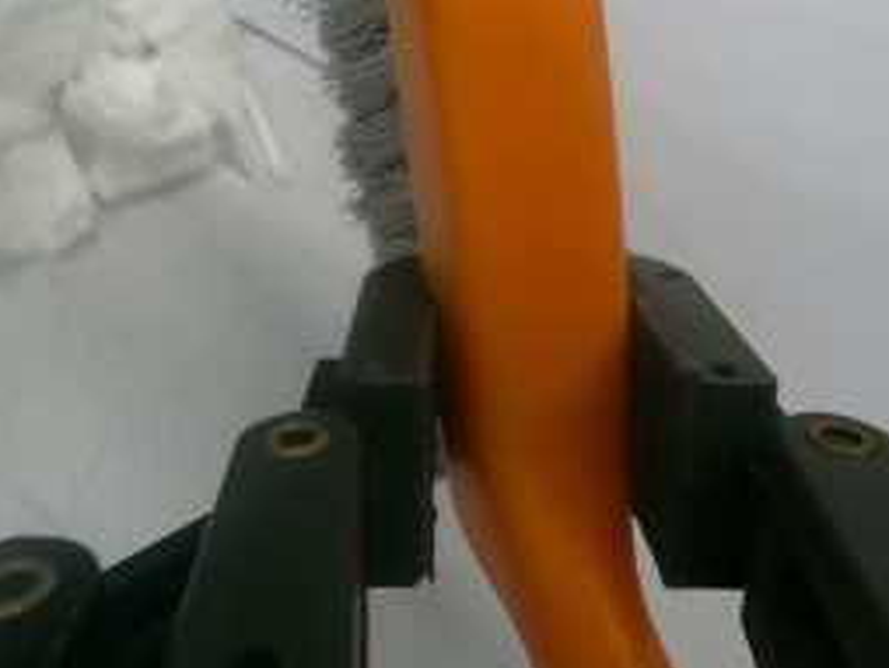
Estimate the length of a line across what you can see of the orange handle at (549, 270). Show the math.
True span ≈ 2.3 cm
Edge pixels: (432, 287), (626, 260)
Span in the image = √((626 - 432)² + (287 - 260)²) = 196 px
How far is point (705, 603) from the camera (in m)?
0.17
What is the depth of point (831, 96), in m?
0.26
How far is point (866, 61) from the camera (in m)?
0.27
